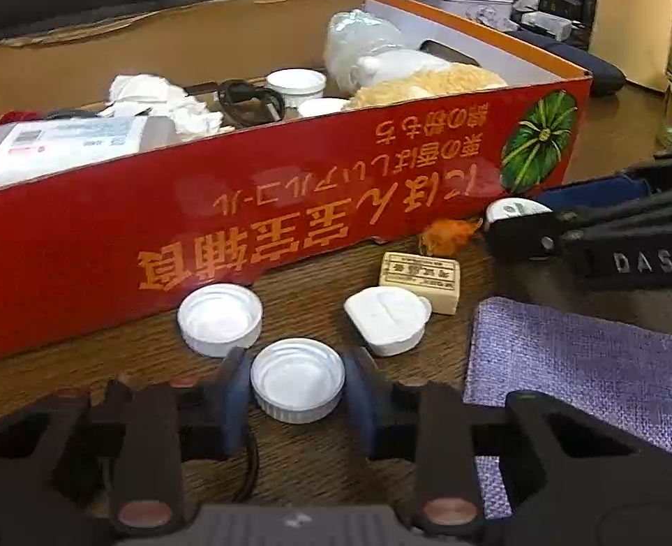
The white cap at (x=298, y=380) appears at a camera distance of 16 cm.
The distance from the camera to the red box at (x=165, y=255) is 17 cm.
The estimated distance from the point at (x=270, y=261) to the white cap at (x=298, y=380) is 6 cm.
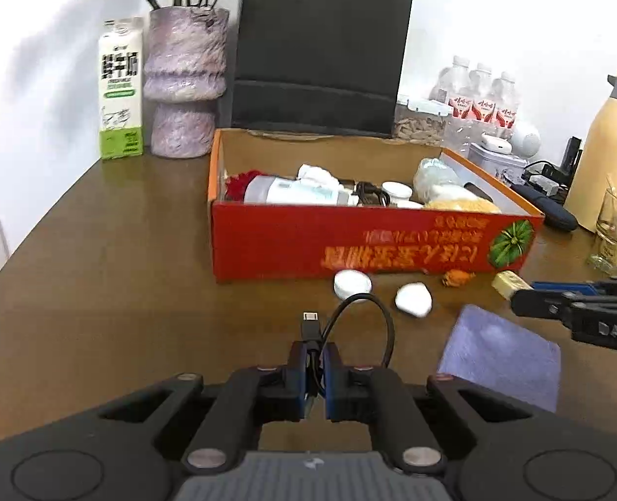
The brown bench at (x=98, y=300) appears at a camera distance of 25 cm.
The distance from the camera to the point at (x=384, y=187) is 47 cm.
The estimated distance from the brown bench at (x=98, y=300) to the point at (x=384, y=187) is 37 cm.
